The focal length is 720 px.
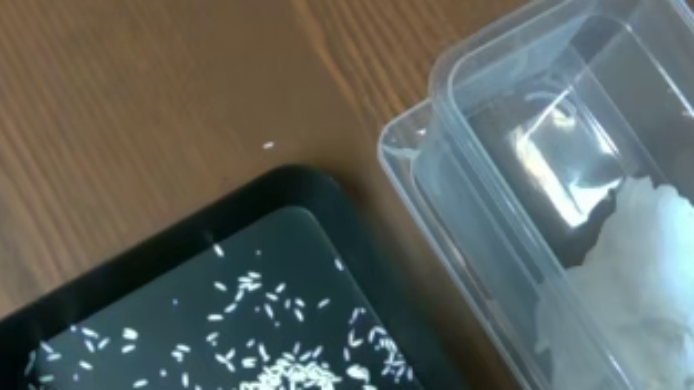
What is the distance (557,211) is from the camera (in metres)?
0.408

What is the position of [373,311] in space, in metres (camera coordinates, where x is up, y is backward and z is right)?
(-0.063, -0.382, 0.014)

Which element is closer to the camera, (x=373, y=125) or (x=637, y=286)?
(x=637, y=286)

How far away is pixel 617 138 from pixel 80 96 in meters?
0.301

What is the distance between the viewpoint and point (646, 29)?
1.208 feet

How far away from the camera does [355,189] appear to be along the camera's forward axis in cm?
40.3

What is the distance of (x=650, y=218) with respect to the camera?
386mm

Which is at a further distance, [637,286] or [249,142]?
[249,142]

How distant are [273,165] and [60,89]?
0.399 feet

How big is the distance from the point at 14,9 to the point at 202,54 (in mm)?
105

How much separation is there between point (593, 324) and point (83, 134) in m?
0.277

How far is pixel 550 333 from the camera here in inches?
14.21

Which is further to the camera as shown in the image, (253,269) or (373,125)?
(373,125)

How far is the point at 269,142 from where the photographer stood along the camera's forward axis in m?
0.404

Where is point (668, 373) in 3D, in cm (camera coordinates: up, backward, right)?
(-9.1, -35.8, 16.4)

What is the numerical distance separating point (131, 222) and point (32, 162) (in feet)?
0.200

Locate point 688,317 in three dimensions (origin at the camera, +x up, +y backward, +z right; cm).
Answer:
(-6.4, -36.7, 17.8)

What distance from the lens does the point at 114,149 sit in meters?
0.390

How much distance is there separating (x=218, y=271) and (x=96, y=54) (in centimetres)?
14.0

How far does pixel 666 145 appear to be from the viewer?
1.279ft

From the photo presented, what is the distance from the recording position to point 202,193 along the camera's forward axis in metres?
0.390
